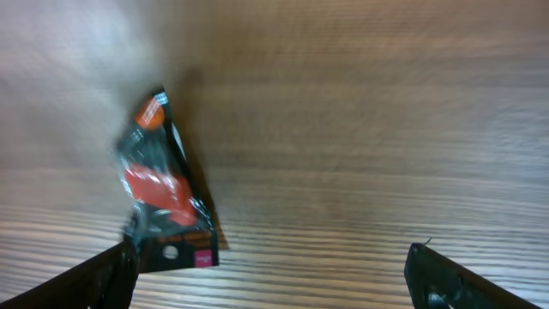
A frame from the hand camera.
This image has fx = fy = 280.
1. Follow the gripper's pointing line: does it get within 4.6 centimeters of the packet @ [170, 233]? (Y/N)
N
2. What's the remaining forward stroke to the packet @ [170, 233]?
Estimated 10.1 centimeters.
